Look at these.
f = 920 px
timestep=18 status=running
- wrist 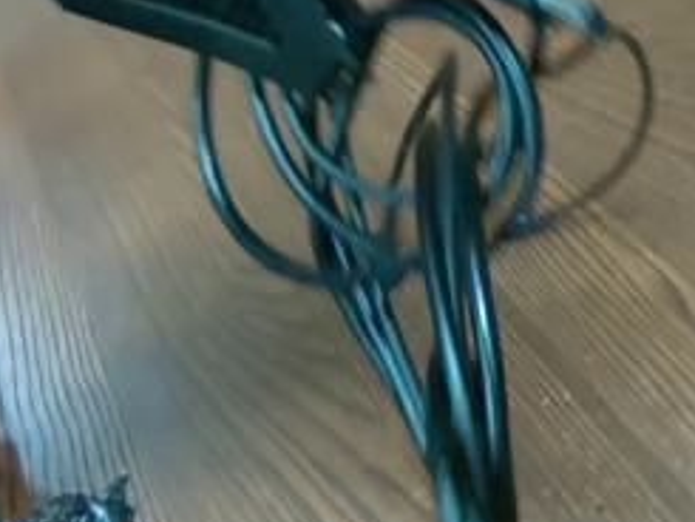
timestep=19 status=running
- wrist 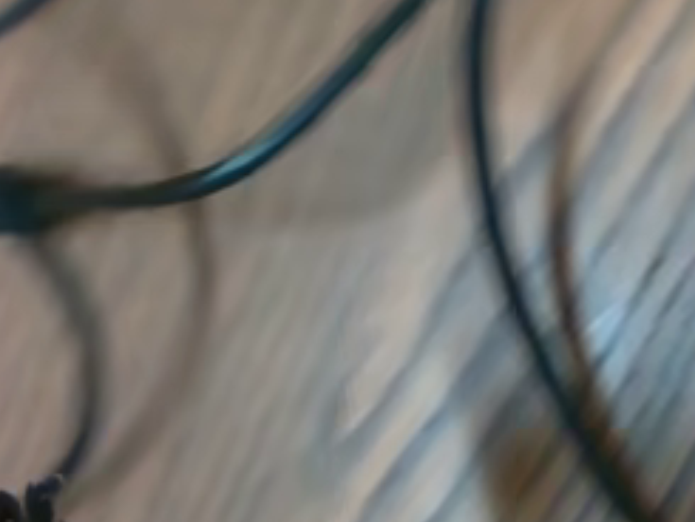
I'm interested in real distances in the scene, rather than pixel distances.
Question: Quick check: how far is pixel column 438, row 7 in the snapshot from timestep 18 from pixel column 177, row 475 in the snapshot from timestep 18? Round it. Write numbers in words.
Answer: thirty-eight centimetres

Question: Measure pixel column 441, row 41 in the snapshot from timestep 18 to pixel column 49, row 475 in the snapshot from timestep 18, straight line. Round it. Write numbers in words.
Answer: thirty-eight centimetres

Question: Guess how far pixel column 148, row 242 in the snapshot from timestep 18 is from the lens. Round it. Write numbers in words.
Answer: sixty-six centimetres

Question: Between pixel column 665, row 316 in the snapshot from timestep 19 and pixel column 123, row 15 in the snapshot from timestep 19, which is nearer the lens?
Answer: pixel column 665, row 316 in the snapshot from timestep 19

